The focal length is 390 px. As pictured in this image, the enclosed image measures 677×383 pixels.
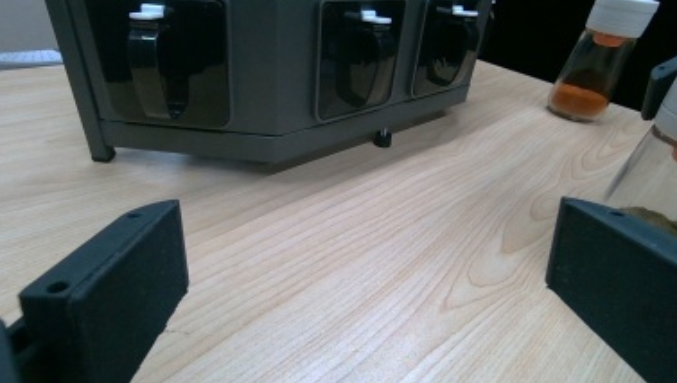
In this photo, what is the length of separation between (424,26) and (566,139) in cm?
23.6

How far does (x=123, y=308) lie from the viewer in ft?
0.23

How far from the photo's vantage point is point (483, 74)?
0.65 metres

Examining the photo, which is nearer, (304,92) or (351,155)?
(304,92)

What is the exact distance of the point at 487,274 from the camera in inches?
9.59

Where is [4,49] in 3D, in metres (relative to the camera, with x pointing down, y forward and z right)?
(-0.447, 1.184, -1.052)

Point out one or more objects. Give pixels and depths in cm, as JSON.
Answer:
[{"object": "orange jar", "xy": [602, 56], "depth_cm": 44.3}, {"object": "held jar", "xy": [676, 146], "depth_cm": 19.2}]

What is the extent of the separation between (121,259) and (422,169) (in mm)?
301

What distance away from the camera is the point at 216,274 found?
21.4 centimetres

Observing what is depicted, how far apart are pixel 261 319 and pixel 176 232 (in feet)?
0.38

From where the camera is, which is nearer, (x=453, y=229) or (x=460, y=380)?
(x=460, y=380)

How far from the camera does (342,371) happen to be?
17.6cm

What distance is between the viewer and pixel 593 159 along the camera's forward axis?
40.7cm

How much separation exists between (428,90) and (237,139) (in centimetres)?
19.3

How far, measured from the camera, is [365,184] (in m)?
0.32

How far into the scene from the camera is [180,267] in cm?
9.3

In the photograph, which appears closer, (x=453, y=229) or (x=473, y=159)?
(x=453, y=229)

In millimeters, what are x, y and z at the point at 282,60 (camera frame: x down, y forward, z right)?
(-84, 250, -36)
